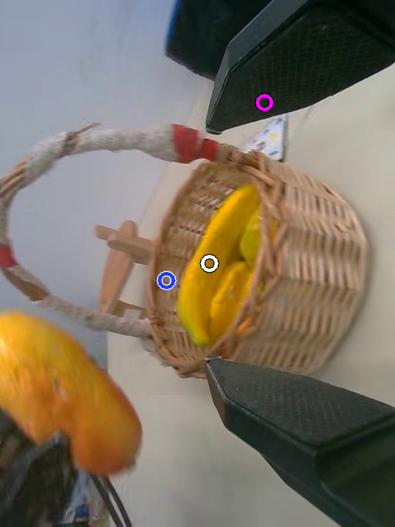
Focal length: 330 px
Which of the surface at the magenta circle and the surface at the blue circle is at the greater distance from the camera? surface at the blue circle
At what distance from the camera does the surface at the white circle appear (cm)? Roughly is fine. 33
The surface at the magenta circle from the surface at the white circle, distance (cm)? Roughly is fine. 25
